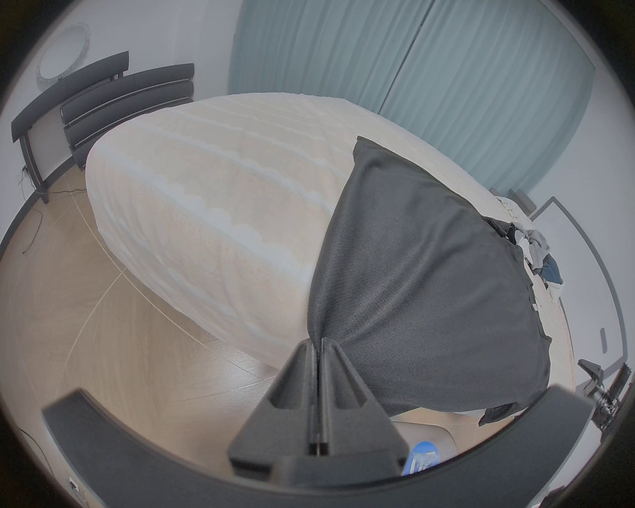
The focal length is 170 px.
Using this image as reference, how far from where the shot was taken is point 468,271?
170 millimetres

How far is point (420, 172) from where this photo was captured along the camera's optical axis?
11.91 inches

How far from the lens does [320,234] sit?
141 millimetres

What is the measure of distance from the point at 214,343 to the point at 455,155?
6.666 ft

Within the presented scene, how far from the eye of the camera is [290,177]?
172 millimetres

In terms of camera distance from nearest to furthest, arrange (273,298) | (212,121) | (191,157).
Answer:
(273,298), (191,157), (212,121)

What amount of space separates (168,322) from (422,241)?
626mm

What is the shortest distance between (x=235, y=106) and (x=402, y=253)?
1.490 ft

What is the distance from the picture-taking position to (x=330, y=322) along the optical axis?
103mm

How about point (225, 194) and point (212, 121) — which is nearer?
point (225, 194)

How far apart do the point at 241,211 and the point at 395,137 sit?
0.650 meters

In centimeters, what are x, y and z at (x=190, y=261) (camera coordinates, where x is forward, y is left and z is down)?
(12.1, 10.3, 0.5)

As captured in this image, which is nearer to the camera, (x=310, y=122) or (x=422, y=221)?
(x=422, y=221)

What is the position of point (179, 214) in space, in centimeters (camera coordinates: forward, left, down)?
(11.7, 11.4, -3.3)

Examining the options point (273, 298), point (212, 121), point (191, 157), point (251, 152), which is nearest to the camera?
point (273, 298)

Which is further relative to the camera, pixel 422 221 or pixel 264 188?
pixel 422 221

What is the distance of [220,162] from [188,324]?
47.4cm

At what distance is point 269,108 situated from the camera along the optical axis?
328 millimetres

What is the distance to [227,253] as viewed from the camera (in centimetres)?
11.7

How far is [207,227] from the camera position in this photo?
0.388ft

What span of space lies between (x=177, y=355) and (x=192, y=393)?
4.37 inches

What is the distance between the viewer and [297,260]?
0.405 ft

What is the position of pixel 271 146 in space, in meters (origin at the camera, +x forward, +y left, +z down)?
(0.203, 0.061, -0.145)
